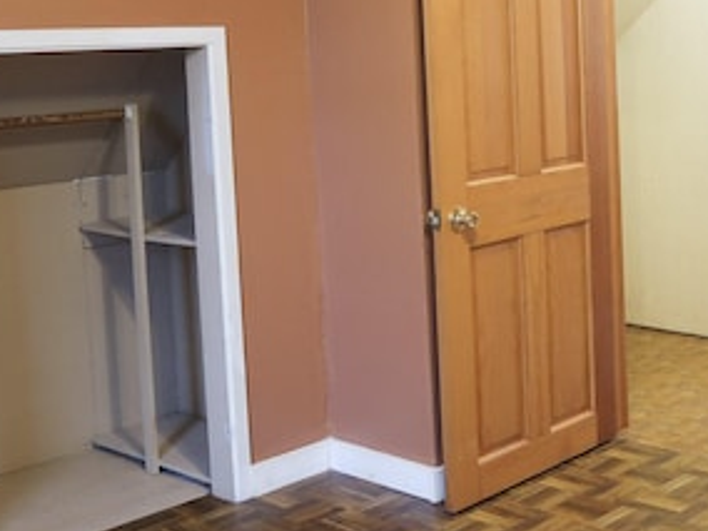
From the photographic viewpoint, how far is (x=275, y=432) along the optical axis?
145 inches

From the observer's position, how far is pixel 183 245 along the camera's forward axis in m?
3.76

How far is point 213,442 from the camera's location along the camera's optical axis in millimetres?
3679

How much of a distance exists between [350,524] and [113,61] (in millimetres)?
1543

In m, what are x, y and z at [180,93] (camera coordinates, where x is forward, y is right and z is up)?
(3.95, -0.55, 0.56)

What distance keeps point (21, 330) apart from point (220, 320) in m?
0.77

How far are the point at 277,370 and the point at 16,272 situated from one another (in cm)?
91

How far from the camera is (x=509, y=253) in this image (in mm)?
3406

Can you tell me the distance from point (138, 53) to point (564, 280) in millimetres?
1469

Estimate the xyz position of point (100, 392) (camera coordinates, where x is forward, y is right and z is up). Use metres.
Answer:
(4.19, -0.82, -0.41)

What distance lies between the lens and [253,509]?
3572mm

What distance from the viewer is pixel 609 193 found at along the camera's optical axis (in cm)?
370

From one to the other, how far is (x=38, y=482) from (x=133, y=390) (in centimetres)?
45

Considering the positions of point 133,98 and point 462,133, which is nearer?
point 462,133

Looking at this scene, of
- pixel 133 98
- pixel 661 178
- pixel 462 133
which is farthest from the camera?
pixel 661 178

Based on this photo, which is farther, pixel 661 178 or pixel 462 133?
pixel 661 178

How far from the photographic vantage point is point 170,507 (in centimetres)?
364

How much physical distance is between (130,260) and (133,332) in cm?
25

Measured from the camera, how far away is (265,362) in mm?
3651

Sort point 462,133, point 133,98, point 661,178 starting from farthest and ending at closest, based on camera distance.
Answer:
point 661,178, point 133,98, point 462,133

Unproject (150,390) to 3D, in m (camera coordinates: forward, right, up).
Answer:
(3.88, -0.61, -0.37)

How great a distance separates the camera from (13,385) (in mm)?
3983
